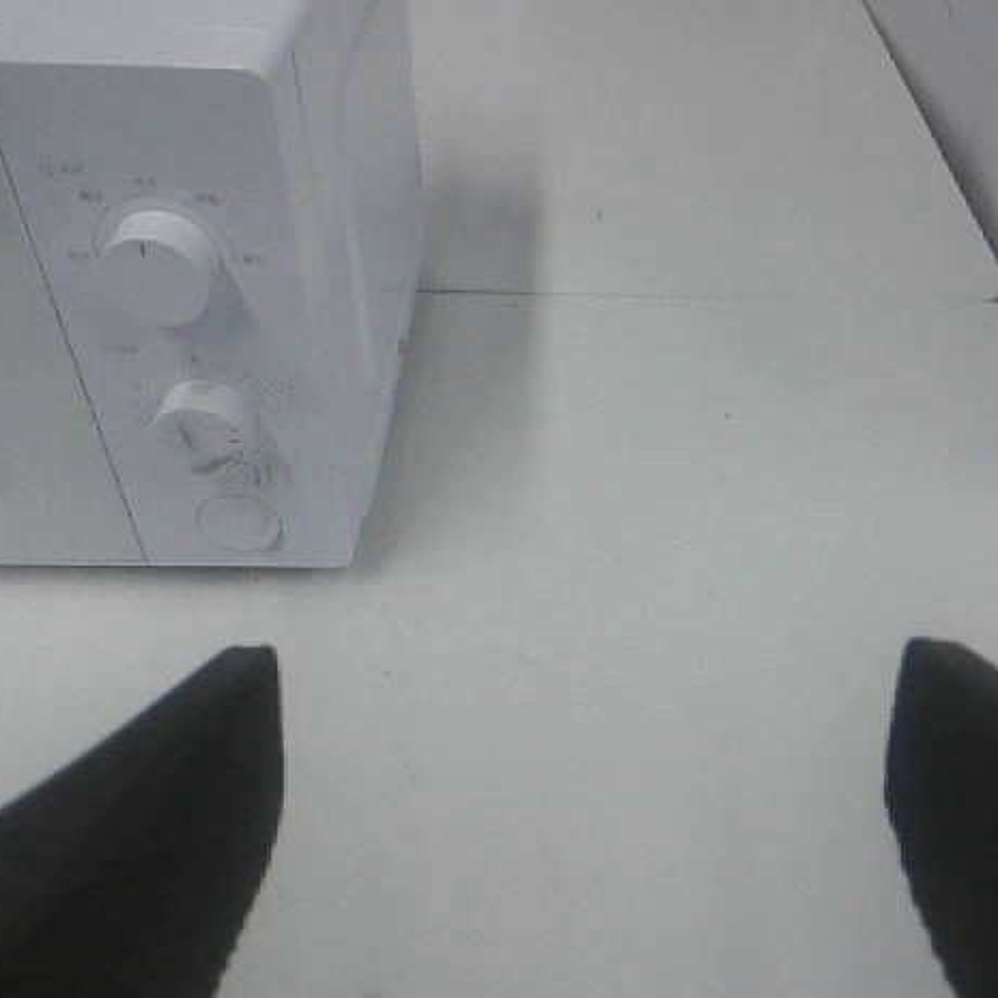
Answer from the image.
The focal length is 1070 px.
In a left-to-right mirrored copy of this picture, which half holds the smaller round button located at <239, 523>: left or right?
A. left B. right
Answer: B. right
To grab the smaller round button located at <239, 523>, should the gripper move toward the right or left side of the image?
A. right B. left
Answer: B. left
